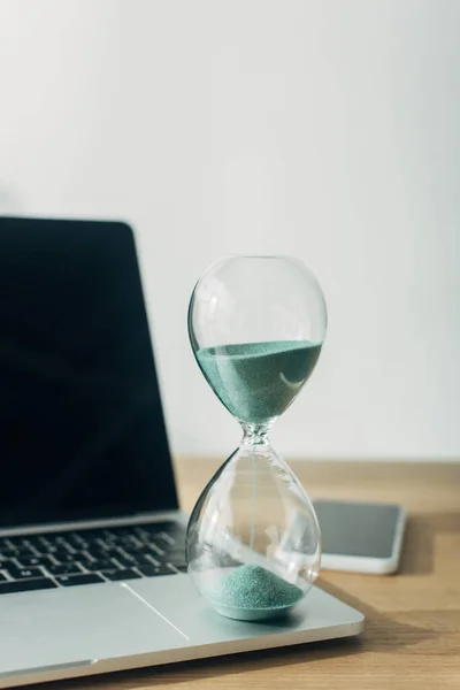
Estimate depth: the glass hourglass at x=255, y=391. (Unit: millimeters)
564 mm.

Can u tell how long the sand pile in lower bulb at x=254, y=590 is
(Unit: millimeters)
37 mm.

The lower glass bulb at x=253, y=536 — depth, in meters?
0.577 m.

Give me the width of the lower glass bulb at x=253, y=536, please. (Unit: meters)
0.055 m.

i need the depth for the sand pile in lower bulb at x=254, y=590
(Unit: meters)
0.570 m.

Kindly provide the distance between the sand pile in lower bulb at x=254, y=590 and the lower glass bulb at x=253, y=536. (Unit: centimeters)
2.2 cm.

